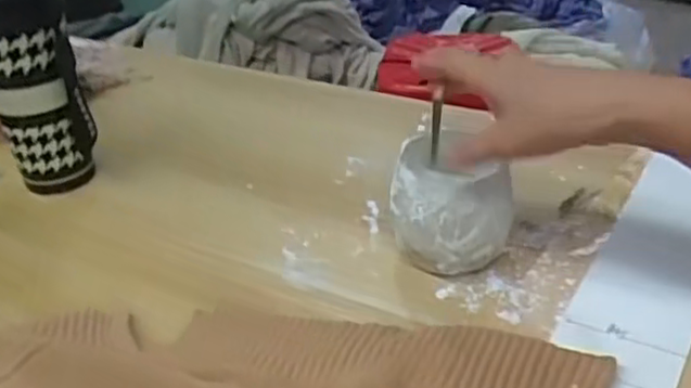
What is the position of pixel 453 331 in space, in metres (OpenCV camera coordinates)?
(0.070, 0.088, 0.495)

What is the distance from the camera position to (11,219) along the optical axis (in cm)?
66.8

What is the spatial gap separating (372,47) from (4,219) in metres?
1.462

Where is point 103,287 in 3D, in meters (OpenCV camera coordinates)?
(-0.180, 0.070, 0.570)

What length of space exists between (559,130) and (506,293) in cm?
16.4

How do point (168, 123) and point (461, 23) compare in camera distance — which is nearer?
point (168, 123)

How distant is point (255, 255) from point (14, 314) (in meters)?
0.182

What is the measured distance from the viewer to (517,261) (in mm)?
574

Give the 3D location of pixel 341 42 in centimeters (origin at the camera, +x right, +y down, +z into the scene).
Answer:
(-1.1, -38.5, 194.2)

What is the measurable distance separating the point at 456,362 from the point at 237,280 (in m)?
0.185

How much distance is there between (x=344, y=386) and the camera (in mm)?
444

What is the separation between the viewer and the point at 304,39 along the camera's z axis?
1857mm

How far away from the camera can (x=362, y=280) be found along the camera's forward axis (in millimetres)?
572

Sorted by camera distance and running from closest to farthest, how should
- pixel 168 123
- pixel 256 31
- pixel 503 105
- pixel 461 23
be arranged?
pixel 503 105
pixel 168 123
pixel 256 31
pixel 461 23

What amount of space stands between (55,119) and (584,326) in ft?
1.502

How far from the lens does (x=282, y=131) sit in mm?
762

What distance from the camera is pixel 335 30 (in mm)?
1933

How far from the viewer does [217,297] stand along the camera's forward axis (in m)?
0.565

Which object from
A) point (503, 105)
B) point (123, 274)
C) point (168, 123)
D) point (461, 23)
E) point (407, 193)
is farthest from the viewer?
point (461, 23)

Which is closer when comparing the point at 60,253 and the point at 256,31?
the point at 60,253

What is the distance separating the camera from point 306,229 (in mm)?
627

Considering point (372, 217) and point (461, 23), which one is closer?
point (372, 217)

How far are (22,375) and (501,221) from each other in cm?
31.3
